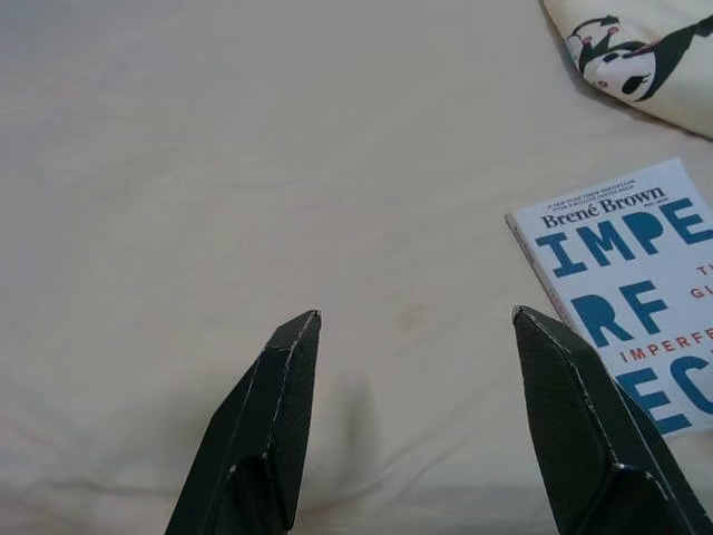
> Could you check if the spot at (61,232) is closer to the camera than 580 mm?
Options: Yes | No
Yes
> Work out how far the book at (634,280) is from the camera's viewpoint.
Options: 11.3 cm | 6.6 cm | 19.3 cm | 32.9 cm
32.9 cm
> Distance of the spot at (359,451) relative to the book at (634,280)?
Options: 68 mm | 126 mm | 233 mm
233 mm
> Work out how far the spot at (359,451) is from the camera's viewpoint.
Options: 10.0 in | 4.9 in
10.0 in
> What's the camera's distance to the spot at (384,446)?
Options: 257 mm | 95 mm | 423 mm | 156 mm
257 mm
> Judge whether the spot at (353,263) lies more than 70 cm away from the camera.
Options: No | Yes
No
